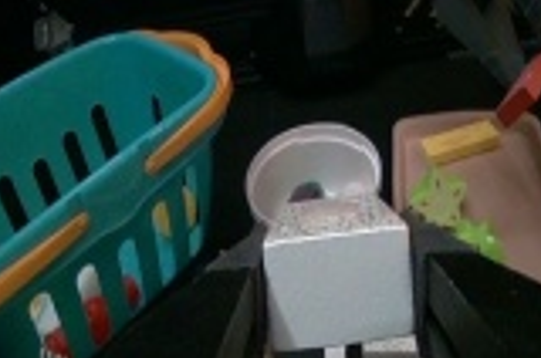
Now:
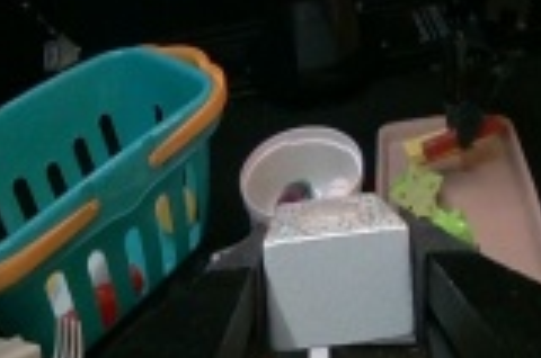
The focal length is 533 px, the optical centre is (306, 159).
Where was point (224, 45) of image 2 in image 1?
[228, 25]
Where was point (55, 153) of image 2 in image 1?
[45, 149]
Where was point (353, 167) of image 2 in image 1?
[369, 168]
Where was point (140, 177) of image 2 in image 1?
[136, 183]
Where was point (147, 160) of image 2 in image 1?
[143, 166]
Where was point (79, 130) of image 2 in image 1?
[71, 123]
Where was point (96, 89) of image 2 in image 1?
[88, 78]
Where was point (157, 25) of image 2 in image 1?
[154, 4]
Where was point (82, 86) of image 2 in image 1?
[73, 74]
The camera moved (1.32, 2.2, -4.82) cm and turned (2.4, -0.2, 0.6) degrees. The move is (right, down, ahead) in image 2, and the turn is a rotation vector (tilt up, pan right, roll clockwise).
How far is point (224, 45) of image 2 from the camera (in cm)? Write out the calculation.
In image 1: (228, 25)
Lens distortion: small, but non-square pixels can throw off triangulation
Depth by eye ≈ 83.2 cm
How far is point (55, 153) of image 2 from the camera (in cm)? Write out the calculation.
In image 1: (45, 149)
Lens distortion: small
With the camera's turn undone = (45, 149) rotated by (-2.4, 0.2, -0.6) degrees = (47, 174)
Parallax in y = 174 - 153 = 21 px
Pixels from centre = 174 - 159 = 15 px
Depth = (focal length × move down - pixels from centre × move ahead) / parallax = (533 × 2.2 - 15 × (-4.82)) / 21 = (1172.6 - (-72.3)) / 21 = 1244.9 / 21 = 59.3 cm
